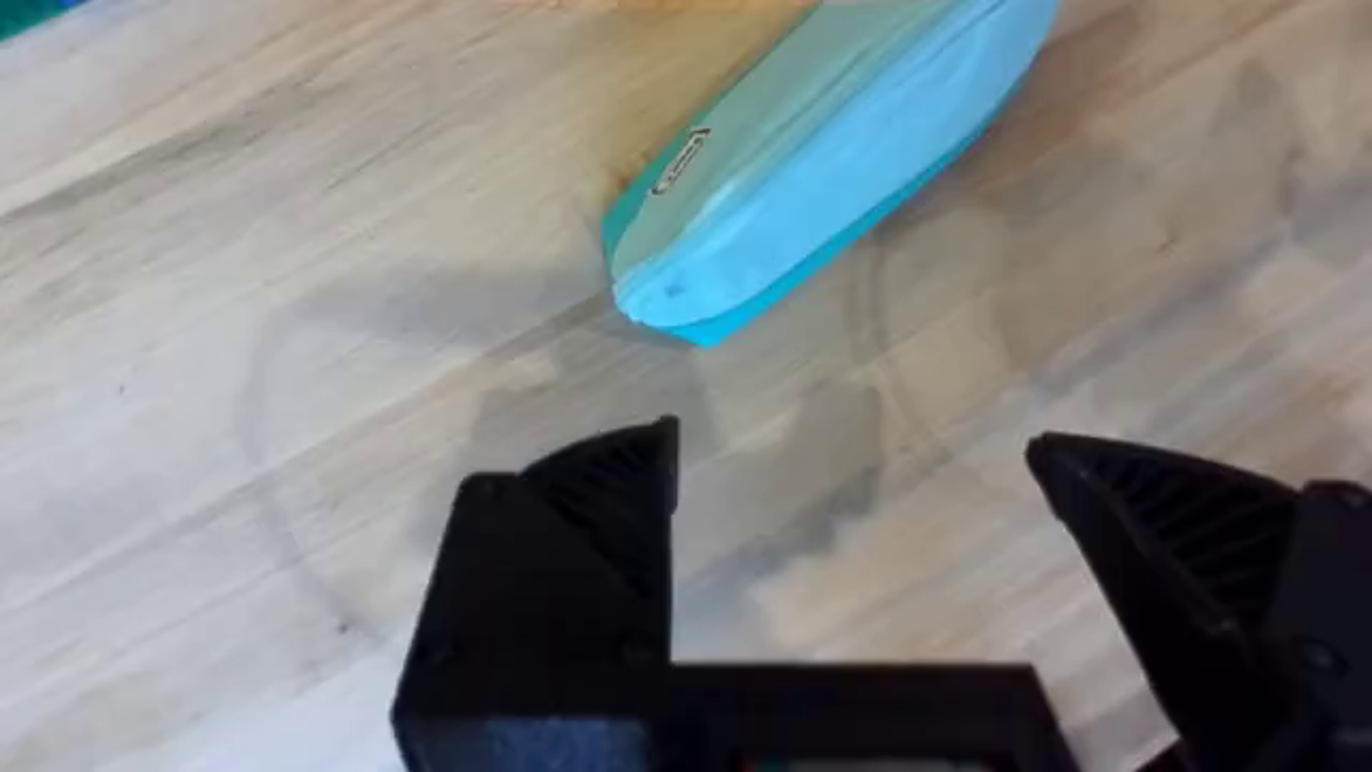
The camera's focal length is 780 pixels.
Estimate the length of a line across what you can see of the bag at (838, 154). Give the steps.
Real size: about 8.8 cm
Edges: (755, 64), (890, 211)
Apparent size = sqrt((890 - 755)^2 + (211 - 64)^2) = 200 px
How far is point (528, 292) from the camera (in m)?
0.346
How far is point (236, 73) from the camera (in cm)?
32.0
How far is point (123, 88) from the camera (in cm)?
31.2
